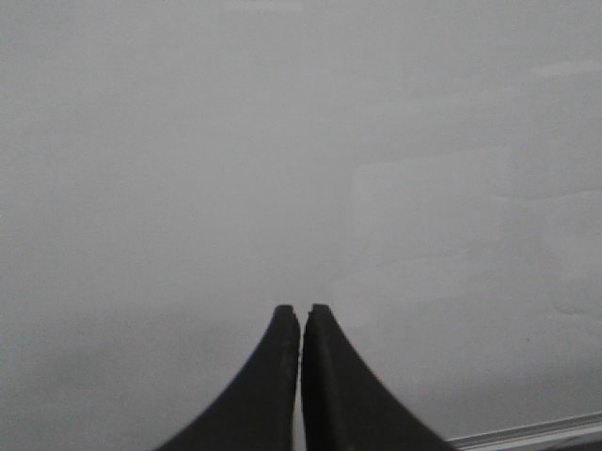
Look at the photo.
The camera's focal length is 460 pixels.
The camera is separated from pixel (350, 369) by 0.084 meters.
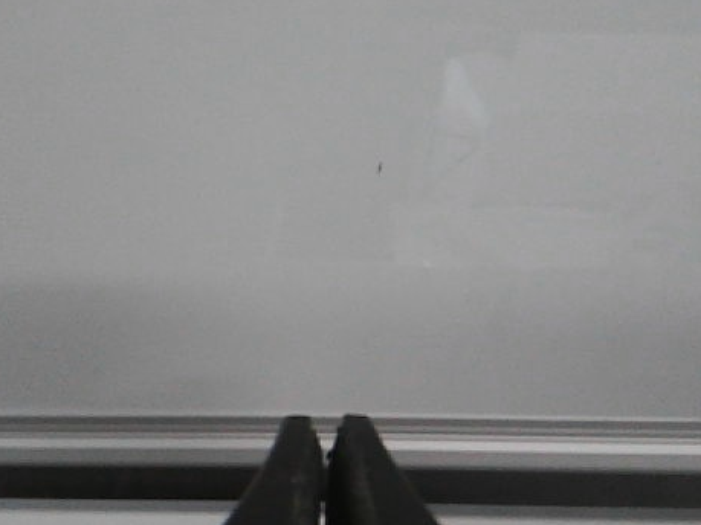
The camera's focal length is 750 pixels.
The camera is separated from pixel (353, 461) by 0.096 meters.
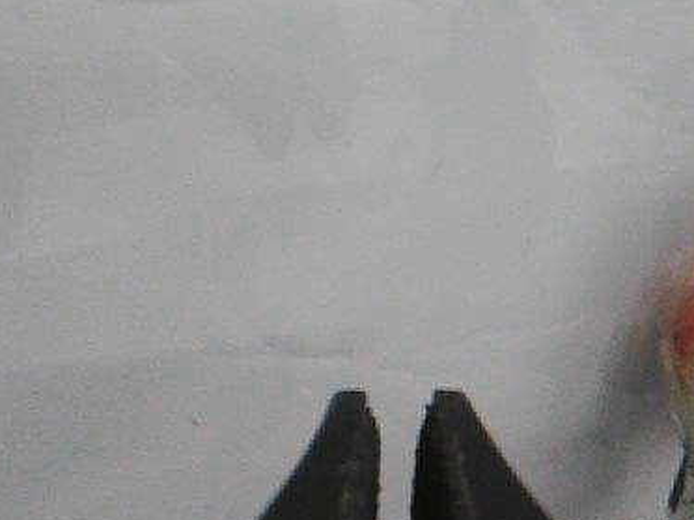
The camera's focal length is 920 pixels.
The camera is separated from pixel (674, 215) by 0.156 meters.
